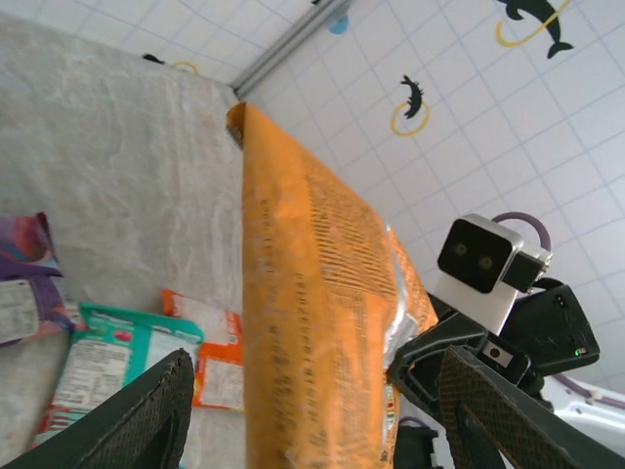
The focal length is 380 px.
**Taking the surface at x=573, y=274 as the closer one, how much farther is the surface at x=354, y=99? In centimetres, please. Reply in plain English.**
13 cm farther.

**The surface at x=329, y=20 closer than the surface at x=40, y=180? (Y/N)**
N

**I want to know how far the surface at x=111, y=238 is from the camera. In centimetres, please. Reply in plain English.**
45 cm, roughly.

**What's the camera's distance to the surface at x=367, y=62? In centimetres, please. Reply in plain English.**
79 cm, roughly.

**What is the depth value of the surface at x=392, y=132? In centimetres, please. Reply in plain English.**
79 cm or so.

